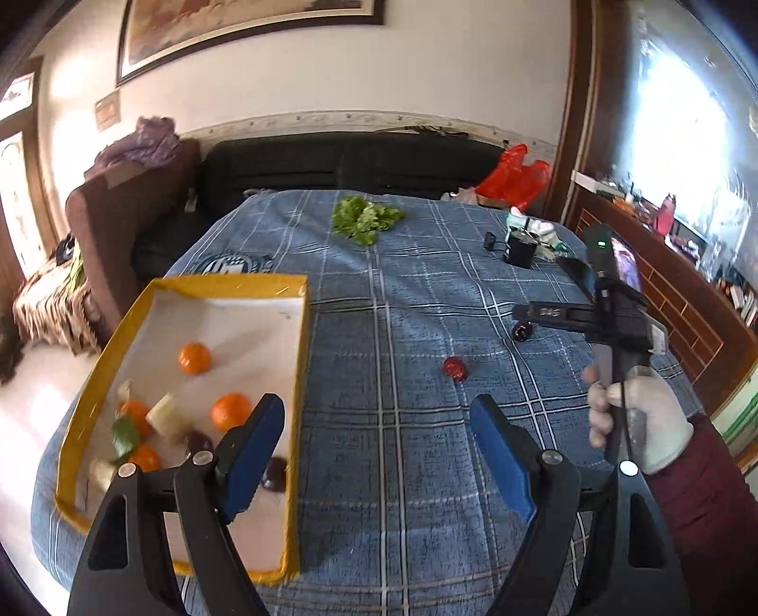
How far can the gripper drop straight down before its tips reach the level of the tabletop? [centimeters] 11.8 centimetres.
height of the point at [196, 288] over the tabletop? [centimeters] 2.5 centimetres.
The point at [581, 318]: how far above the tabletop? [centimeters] 11.1 centimetres.
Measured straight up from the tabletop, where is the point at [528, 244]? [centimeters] 4.7 centimetres.
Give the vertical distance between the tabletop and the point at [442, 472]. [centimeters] 0.0 centimetres.
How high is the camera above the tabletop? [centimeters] 23.1 centimetres.
